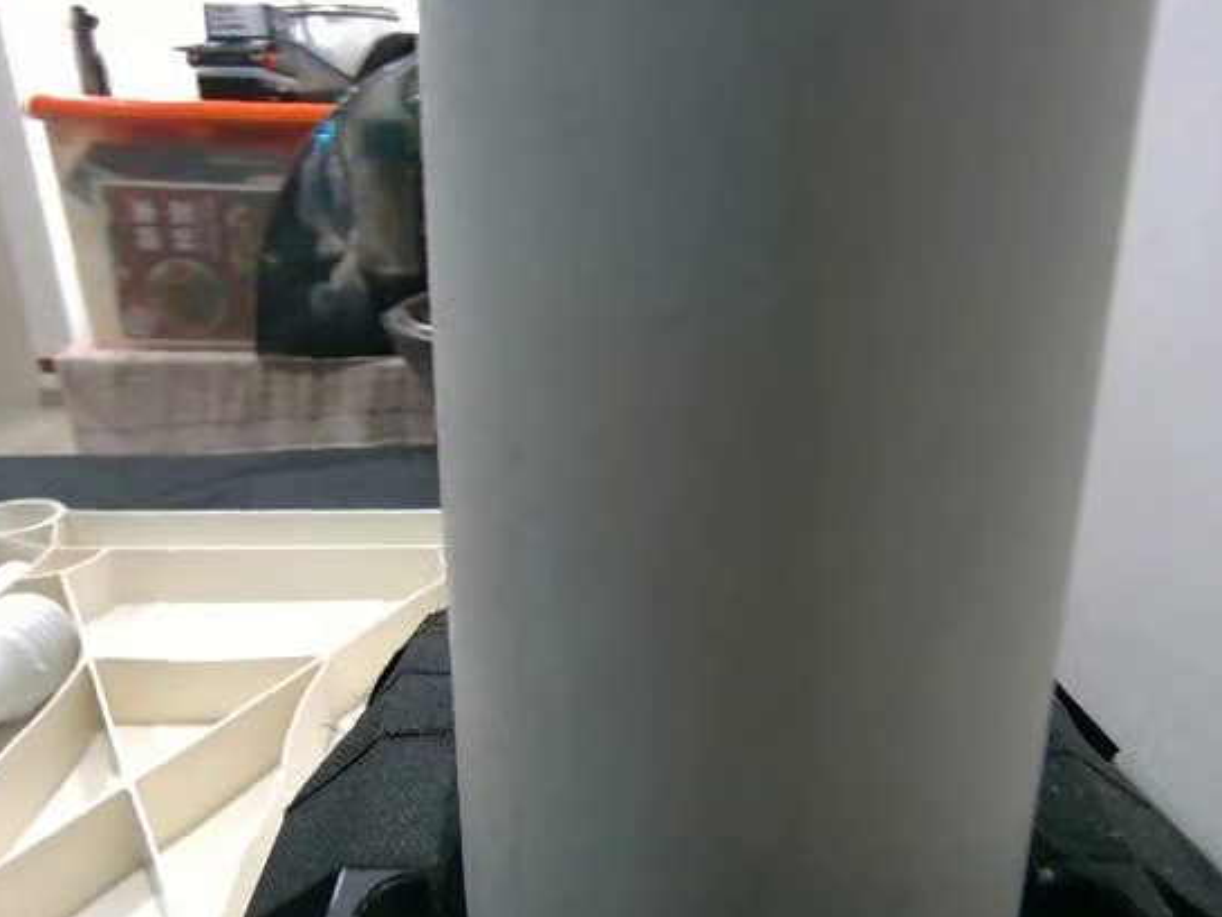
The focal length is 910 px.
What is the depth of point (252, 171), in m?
0.943
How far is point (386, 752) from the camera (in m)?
0.071
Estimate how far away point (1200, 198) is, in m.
0.357
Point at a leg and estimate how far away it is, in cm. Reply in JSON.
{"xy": [754, 489], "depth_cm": 5.0}
